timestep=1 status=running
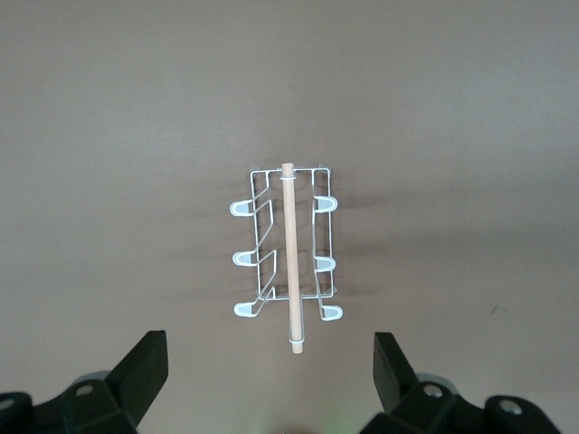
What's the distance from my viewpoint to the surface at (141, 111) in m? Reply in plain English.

Its depth is about 0.585 m.

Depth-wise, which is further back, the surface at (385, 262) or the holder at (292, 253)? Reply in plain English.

My answer is the surface at (385, 262).

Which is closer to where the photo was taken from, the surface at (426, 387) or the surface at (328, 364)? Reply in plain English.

The nearer one is the surface at (426, 387).

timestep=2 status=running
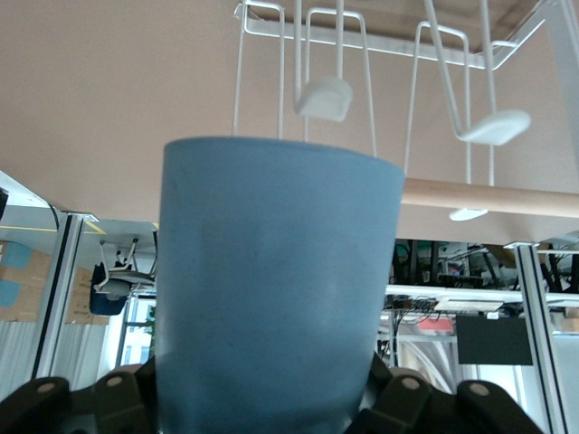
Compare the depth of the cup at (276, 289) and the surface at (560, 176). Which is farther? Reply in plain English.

The surface at (560, 176), I'd say.

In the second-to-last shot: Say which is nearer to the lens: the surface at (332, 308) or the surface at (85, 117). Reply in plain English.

The surface at (332, 308).

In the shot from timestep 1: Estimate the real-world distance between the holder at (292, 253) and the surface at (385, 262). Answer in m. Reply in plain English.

They're about 0.247 m apart.

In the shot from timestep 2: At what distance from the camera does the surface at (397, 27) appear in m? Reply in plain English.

Around 0.289 m.

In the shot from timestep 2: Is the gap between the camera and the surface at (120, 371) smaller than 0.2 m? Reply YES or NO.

YES

